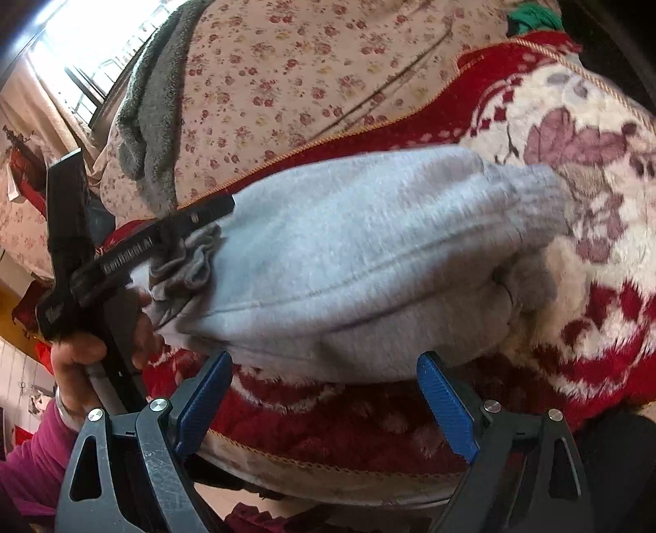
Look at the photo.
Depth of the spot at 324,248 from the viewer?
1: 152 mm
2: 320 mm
1
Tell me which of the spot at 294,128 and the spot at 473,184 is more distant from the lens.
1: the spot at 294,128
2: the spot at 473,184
1
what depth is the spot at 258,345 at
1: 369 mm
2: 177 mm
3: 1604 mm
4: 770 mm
2
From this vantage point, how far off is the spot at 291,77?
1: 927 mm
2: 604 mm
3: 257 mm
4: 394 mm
4
